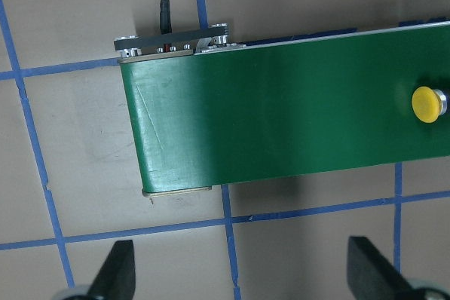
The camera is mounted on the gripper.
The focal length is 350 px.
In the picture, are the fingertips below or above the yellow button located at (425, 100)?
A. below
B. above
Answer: A.
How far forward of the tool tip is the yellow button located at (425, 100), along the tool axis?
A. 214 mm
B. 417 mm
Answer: A.
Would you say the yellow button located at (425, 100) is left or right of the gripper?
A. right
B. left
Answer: A.
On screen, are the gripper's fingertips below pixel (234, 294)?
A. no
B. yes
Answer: A.
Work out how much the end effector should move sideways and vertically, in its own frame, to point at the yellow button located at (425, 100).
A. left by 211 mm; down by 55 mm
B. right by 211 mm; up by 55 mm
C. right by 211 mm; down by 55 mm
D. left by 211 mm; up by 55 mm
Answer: B.
